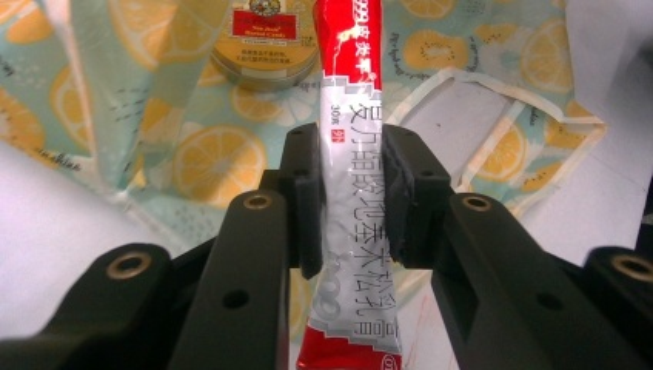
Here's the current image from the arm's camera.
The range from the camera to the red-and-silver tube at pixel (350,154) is 3.6 inches.
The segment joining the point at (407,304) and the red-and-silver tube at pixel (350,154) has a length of 4.9 inches.
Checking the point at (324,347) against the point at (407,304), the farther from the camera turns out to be the point at (407,304).
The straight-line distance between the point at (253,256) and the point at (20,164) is 7.1 inches.
